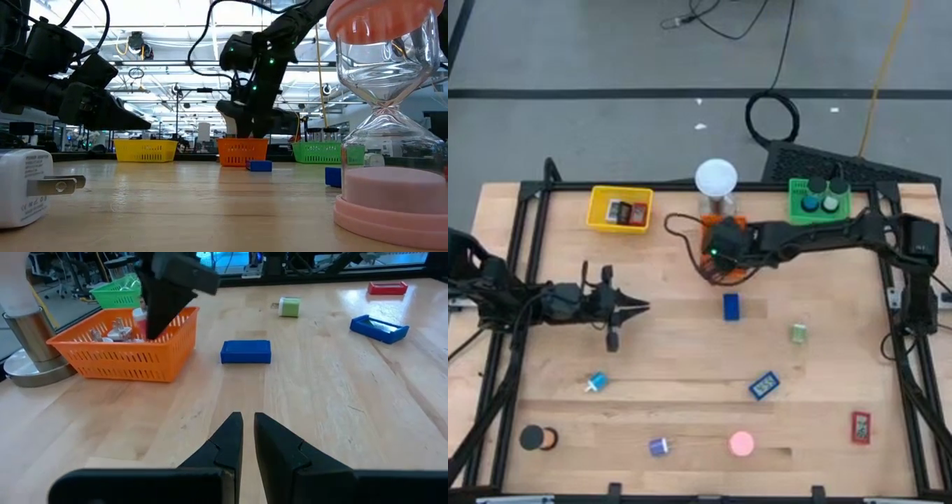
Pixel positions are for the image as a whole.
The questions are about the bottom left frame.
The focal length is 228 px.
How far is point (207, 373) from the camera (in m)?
0.271
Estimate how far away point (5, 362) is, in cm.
29.1
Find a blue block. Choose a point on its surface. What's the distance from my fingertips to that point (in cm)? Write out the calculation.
Where the fingertips would meet: at (246, 420), depth ≈ 11.0 cm
Blue block: at (246, 352), depth ≈ 27.7 cm
Ahead = object depth − fingertip depth = 27.7 − 11.0 = 16.7 cm
Right of the fingertips ≈ 1.4 cm
Down from the fingertips ≈ -5.4 cm
Distance = √(ahead² + right² + down²) = √(16.7² + 1.4² + (-5.4)²) = 17.6 cm
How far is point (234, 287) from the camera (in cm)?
58.2
